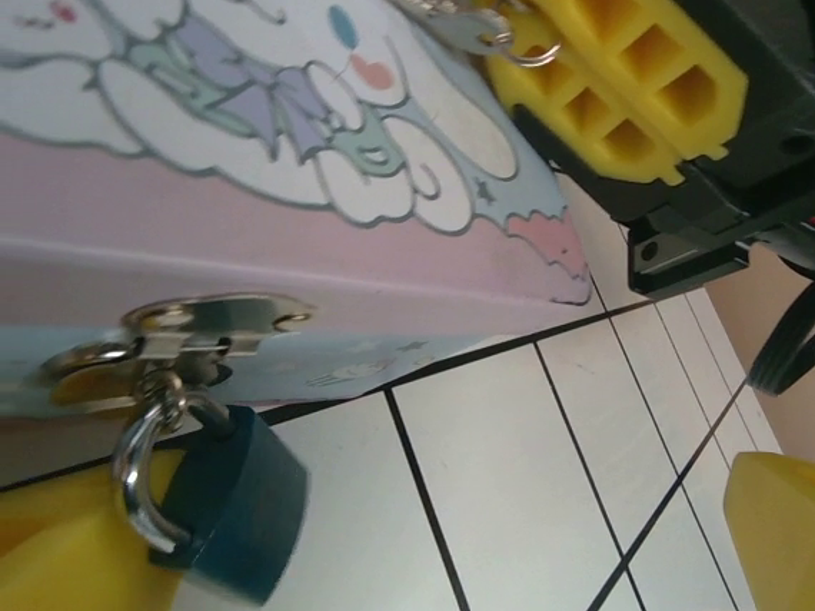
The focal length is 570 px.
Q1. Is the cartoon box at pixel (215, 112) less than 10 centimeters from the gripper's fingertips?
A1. Yep

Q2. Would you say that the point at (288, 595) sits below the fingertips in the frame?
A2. Yep

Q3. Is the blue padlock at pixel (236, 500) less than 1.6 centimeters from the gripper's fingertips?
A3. Nope

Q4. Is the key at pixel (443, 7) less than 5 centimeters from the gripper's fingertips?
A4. Nope

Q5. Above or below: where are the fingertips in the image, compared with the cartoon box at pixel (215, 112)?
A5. Below

